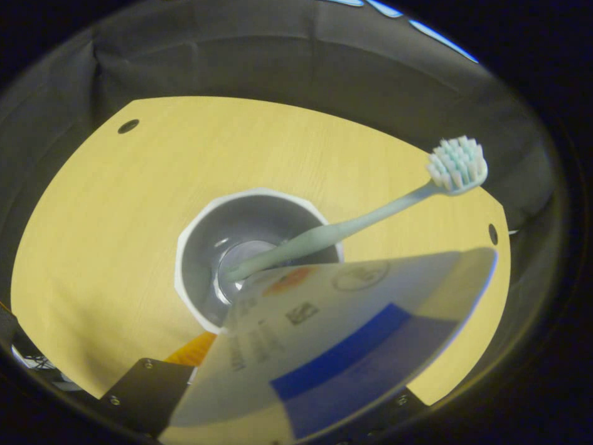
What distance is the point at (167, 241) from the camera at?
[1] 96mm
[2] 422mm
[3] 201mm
3

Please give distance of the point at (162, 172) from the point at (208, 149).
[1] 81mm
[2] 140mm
1

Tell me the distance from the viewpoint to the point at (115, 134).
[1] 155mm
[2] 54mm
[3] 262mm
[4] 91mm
3

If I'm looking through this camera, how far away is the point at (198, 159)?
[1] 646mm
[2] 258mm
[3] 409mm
2

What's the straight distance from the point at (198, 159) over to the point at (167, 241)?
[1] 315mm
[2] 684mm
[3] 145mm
3

